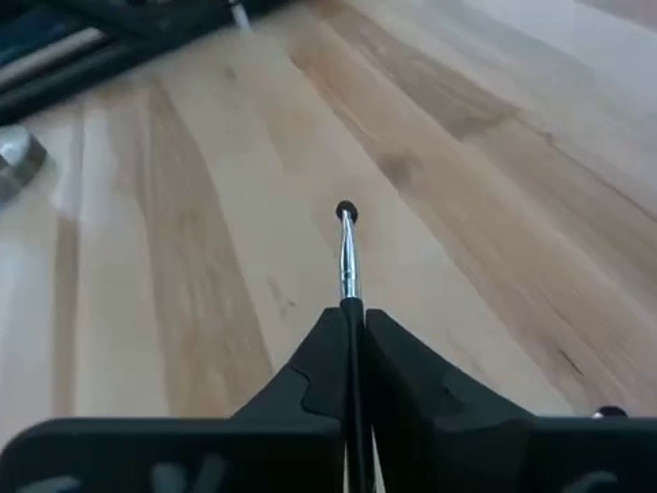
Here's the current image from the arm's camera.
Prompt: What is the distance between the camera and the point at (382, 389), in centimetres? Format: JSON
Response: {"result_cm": 8}

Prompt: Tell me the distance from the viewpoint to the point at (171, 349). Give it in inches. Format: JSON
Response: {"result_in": 8}

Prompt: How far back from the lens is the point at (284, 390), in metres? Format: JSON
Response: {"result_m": 0.07}

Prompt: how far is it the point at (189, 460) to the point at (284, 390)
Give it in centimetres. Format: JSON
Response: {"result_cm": 3}

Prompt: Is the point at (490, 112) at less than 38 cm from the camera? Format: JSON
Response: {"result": true}

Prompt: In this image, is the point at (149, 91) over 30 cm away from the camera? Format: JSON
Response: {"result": true}

